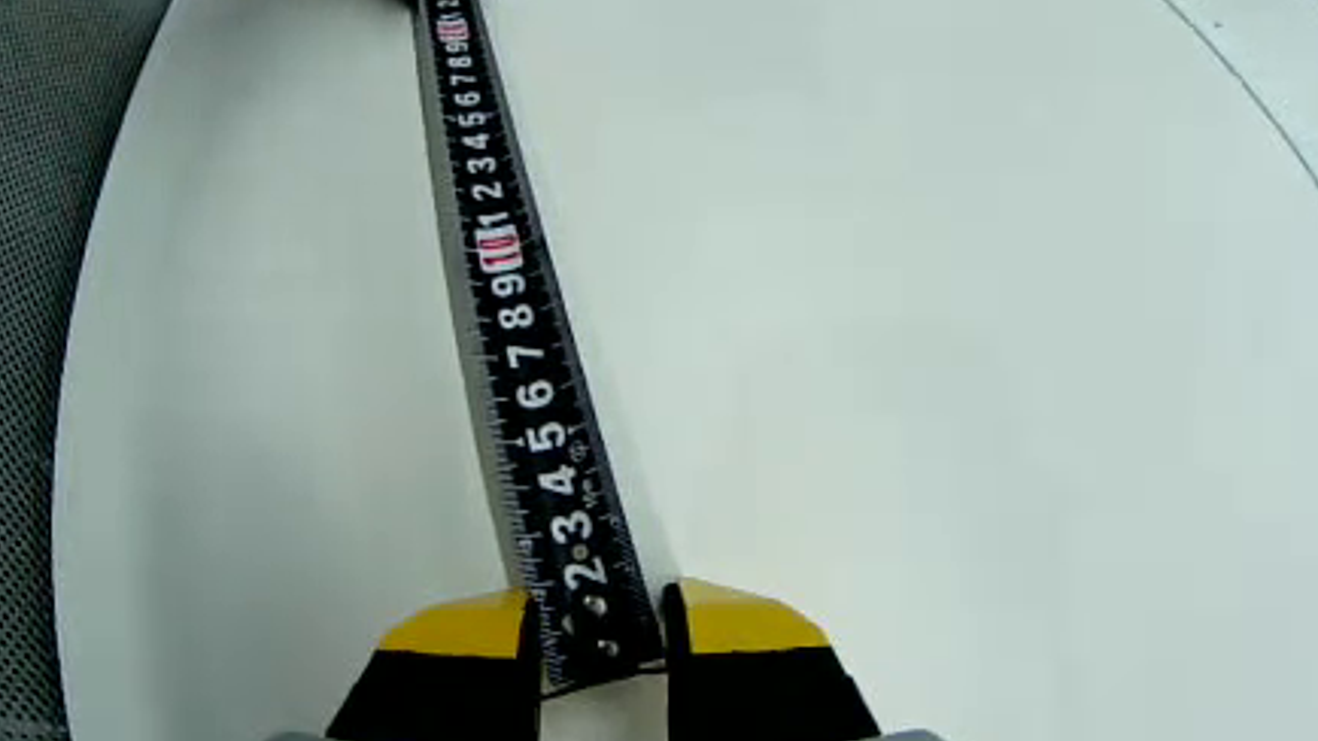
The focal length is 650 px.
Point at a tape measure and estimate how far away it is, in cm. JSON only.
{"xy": [545, 460], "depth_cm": 13.1}
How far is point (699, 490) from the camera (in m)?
0.14
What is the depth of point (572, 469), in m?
0.13
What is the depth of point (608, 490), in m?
0.13
